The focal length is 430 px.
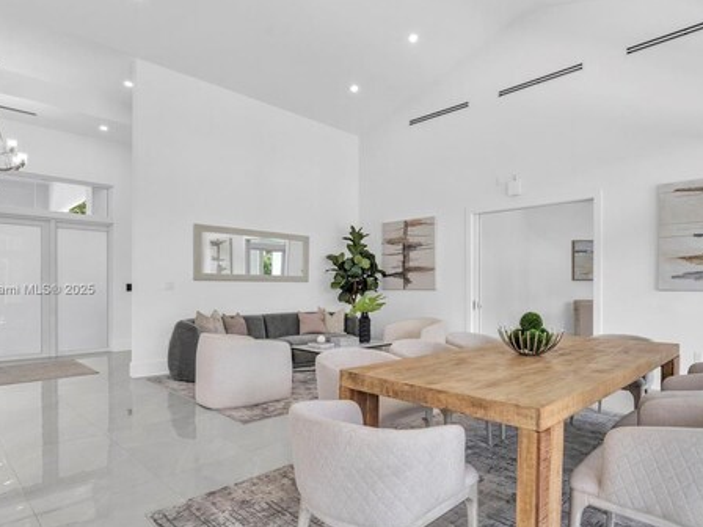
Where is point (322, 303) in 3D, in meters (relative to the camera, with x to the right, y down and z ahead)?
(-0.45, 0.69, 7.26)

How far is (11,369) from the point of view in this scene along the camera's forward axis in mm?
6027

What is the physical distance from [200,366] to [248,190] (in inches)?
122

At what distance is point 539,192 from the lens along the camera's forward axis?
17.0 feet

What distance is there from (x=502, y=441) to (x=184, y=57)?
18.0 feet

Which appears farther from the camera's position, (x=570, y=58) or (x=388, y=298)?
(x=388, y=298)

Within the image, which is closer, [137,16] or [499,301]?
[137,16]

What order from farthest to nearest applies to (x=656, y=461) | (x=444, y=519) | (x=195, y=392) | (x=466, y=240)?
(x=466, y=240), (x=195, y=392), (x=444, y=519), (x=656, y=461)

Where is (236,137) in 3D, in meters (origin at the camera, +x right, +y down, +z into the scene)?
(-1.56, -1.74, 6.33)

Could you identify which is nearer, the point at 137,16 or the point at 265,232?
the point at 137,16

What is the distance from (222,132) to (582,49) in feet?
15.2

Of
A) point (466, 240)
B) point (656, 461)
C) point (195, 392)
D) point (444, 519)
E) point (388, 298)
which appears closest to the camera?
point (656, 461)

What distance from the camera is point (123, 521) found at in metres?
2.06

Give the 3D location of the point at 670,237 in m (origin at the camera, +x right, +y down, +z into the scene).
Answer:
(3.23, -0.26, 4.06)

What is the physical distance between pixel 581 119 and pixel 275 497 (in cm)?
494

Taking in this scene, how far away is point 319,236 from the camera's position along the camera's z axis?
7.19 metres

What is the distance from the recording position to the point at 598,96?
185 inches

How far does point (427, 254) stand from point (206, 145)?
339 centimetres

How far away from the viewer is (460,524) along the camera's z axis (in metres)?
1.87

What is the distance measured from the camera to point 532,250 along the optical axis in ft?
21.8

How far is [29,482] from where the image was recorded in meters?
2.54

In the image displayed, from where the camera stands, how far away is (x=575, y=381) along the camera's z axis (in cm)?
159

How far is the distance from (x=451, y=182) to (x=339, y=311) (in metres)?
2.54
